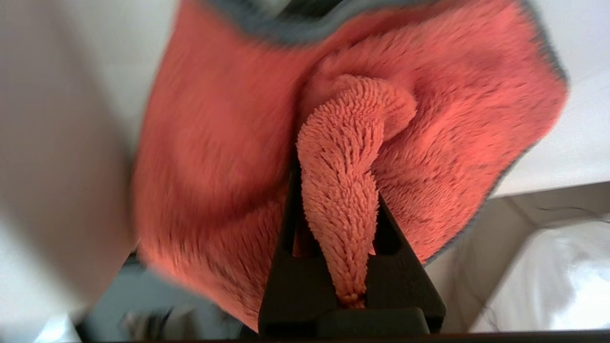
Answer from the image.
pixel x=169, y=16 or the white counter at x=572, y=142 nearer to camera pixel x=169, y=16
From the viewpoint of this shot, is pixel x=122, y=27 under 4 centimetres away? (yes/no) no
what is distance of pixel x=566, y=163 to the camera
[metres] 0.146 metres
